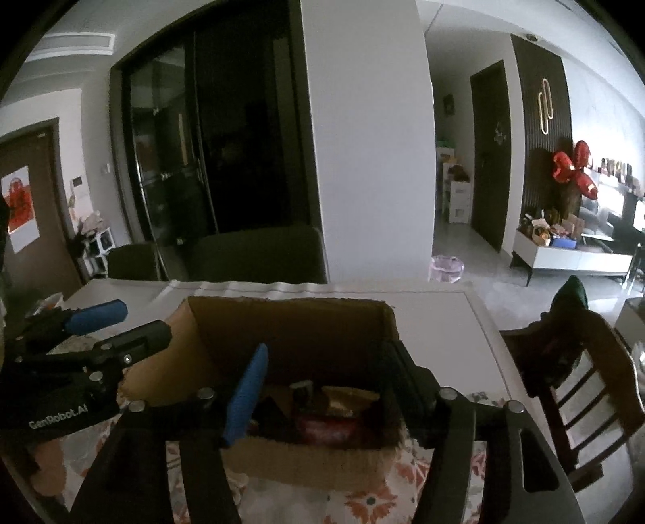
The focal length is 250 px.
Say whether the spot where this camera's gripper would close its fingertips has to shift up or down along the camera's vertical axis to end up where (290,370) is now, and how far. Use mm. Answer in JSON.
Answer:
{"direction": "down", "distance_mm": 79}

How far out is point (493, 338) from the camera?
0.347m

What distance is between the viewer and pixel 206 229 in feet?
5.013

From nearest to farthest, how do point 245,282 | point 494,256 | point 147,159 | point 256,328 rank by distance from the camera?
point 256,328
point 245,282
point 147,159
point 494,256

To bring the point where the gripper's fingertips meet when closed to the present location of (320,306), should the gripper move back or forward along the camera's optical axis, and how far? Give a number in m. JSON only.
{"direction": "forward", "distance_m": 0.110}

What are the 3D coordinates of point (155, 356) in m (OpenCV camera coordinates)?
(-0.171, 0.079, 0.196)

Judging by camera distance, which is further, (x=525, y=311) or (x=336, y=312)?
(x=525, y=311)

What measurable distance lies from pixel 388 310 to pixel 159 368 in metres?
0.235

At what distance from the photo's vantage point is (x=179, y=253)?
1.661m

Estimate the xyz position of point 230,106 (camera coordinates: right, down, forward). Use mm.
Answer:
(-570, -1013, 1136)

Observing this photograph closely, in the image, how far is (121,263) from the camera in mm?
716

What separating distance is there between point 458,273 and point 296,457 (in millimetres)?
1638

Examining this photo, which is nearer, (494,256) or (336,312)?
(336,312)

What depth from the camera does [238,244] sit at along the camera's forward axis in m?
0.618

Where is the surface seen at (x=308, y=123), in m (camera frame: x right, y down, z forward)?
(-0.088, -0.742, 1.027)

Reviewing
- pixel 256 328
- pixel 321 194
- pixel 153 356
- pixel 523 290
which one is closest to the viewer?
pixel 153 356

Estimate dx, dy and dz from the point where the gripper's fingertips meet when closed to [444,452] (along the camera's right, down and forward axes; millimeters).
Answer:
(29, 9, -82)

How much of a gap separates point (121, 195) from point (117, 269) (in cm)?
114.7

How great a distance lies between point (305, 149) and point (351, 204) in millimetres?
365

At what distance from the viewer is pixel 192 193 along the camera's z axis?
141.1 cm

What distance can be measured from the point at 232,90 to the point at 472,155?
293.1 cm

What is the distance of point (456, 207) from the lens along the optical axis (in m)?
2.914

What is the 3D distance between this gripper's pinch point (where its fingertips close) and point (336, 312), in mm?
110

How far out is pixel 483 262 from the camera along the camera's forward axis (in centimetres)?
208.5

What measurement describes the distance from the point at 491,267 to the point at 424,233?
127.5 cm

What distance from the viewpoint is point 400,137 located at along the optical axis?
1.009m

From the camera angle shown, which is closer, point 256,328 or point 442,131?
point 256,328
